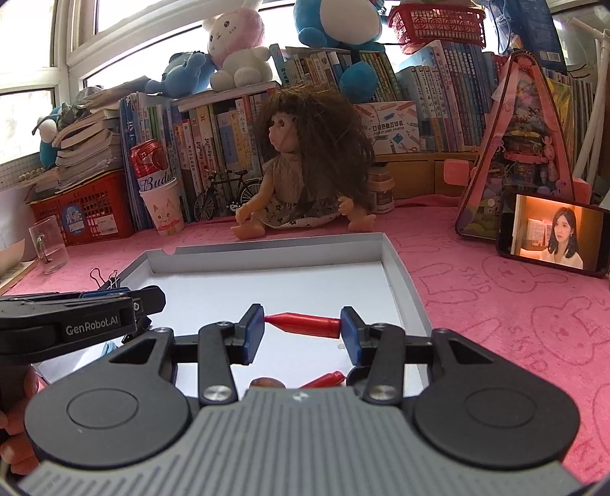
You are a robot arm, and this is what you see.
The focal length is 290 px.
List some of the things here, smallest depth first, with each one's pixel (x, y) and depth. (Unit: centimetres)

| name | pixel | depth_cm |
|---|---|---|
| white tray | [201, 286] | 30.1 |
| long-haired doll | [315, 148] | 37.5 |
| red plastic basket | [414, 26] | 40.8 |
| red beverage can | [148, 161] | 43.6 |
| book | [100, 126] | 44.2 |
| book | [71, 129] | 44.5 |
| book | [98, 140] | 45.8 |
| book | [113, 140] | 46.5 |
| paper cup | [162, 202] | 47.0 |
| book | [114, 151] | 47.8 |
| book | [209, 97] | 47.9 |
| pink white plush toy | [236, 37] | 48.0 |
| red plastic basket | [98, 209] | 52.0 |
| black toy bicycle | [206, 205] | 53.8 |

